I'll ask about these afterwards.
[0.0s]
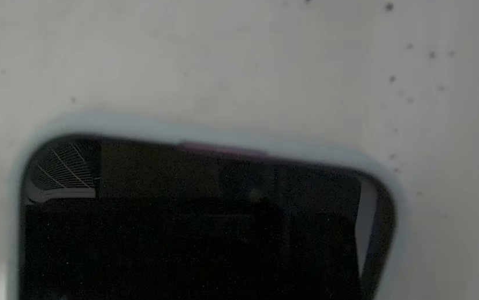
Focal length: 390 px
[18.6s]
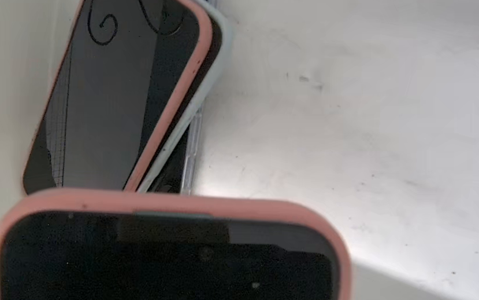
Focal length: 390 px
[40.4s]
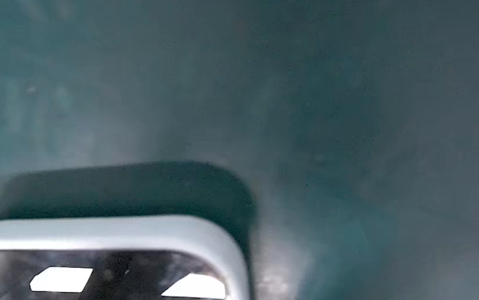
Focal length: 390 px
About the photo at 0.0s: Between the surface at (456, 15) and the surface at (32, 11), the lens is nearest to the surface at (32, 11).
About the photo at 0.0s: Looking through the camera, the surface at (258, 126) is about 3 inches away.
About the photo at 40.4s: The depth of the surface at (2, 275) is 3 inches.
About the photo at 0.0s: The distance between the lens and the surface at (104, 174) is 3 inches.
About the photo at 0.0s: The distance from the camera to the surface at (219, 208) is 3 inches.
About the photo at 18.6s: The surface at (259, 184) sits 9 inches from the camera.
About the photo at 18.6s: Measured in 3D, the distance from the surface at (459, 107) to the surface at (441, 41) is 1 inch.
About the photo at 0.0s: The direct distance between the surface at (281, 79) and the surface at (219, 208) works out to 1 inch.
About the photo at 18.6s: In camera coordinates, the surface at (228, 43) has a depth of 8 inches.
